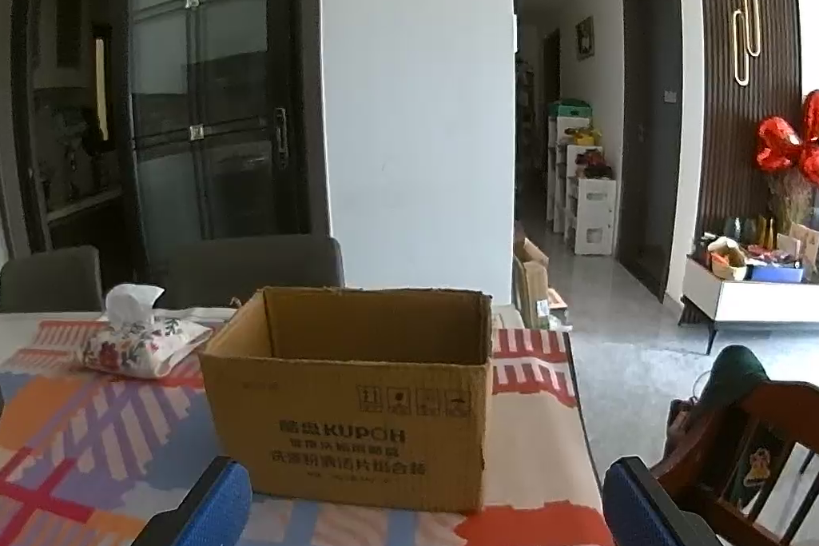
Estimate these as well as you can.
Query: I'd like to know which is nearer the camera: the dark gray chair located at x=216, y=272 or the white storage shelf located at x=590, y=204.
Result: the dark gray chair
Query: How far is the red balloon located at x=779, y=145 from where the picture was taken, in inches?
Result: 74.7 inches
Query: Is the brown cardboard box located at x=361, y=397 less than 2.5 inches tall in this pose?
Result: no
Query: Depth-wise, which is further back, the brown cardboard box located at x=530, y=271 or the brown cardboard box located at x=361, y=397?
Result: the brown cardboard box located at x=530, y=271
